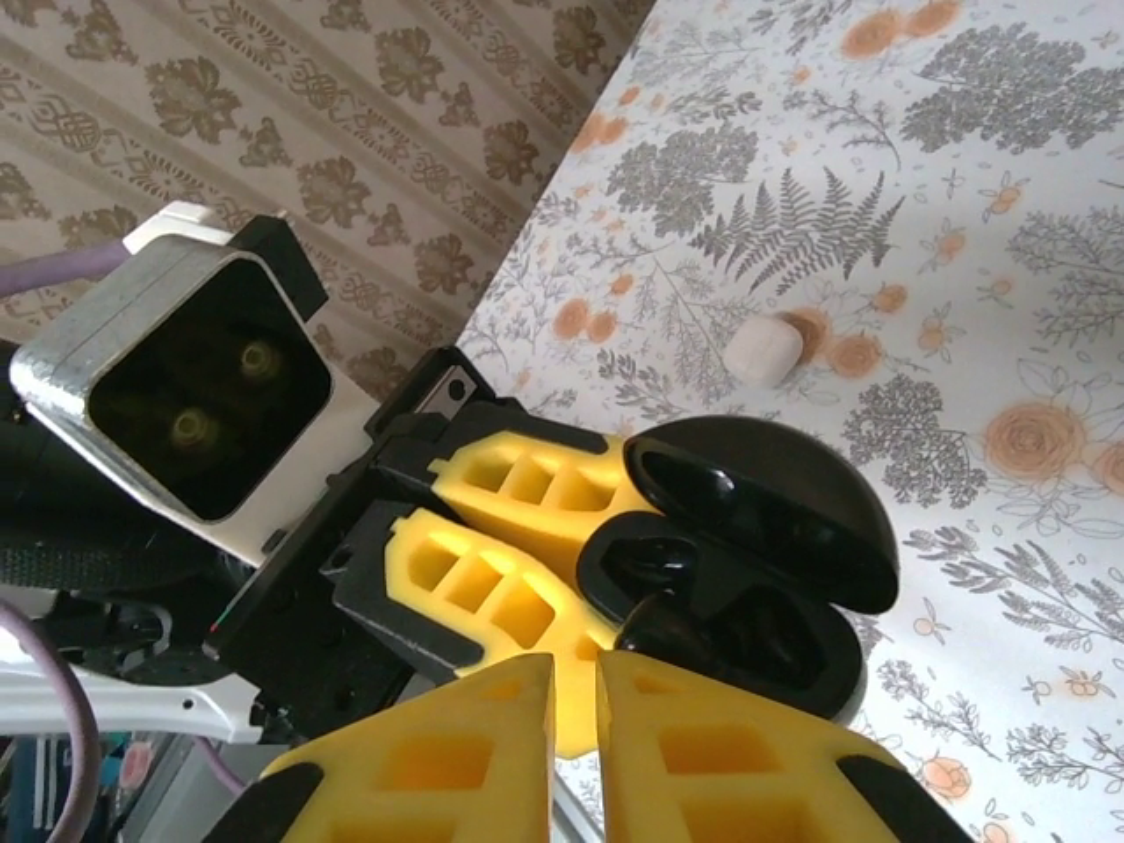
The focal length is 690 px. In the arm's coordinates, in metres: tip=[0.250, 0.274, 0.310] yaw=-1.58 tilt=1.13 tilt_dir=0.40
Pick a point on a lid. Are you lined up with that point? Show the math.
Lid: pixel (756, 483)
Where the gripper would land, going straight down: (1025, 775)
Gap right in the picture ≈ 0.025 m, after correcting for the viewing angle (in raw pixels, the point is left of the landing spot)
Gap up in the picture ≈ 0.027 m
Picture right, in the arm's axes = (cos(yaw), sin(yaw)) = (cos(-1.58), sin(-1.58)) = (-0.009, -1.000)
Picture up, in the arm's axes = (-sin(yaw), cos(yaw)) = (1.000, -0.009)
Move = gap right × picture right + gap up × picture up = 0.025 × (-0.009, -1.000) + 0.027 × (1.000, -0.009) = (0.027, -0.025) m
Target = tip + move = (0.250, 0.274) + (0.027, -0.025) = (0.277, 0.249) m
Distance to move = √(0.027² + (-0.025)²) = 0.037 m
Lined up (within 0.02 m)? 0.037 ≥ 0.02, so no
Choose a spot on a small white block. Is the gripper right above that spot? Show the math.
Small white block: pixel (763, 352)
Where the gripper would land, going straight down: (1025, 775)
Gap right in the picture ≈ -0.064 m
Gap up in the picture ≈ 0.238 m
Picture right, in the arm's axes = (cos(yaw), sin(yaw)) = (cos(-1.58), sin(-1.58)) = (-0.009, -1.000)
Picture up, in the arm's axes = (-sin(yaw), cos(yaw)) = (1.000, -0.009)
Move = gap right × picture right + gap up × picture up = -0.064 × (-0.009, -1.000) + 0.238 × (1.000, -0.009) = (0.239, 0.062) m
Target = tip + move = (0.250, 0.274) + (0.239, 0.062) = (0.489, 0.336) m
Distance to move = √(0.239² + 0.062²) = 0.247 m
Lined up (within 0.02 m)? 0.247 ≥ 0.02, so no
